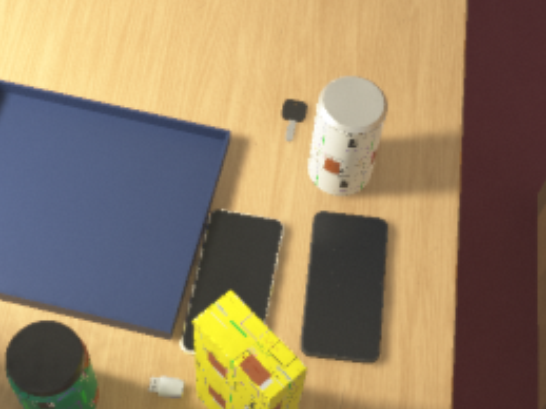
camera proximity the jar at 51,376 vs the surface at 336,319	jar at 51,376
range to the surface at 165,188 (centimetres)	104.7
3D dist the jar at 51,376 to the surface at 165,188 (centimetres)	27.7
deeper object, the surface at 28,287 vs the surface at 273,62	surface at 273,62
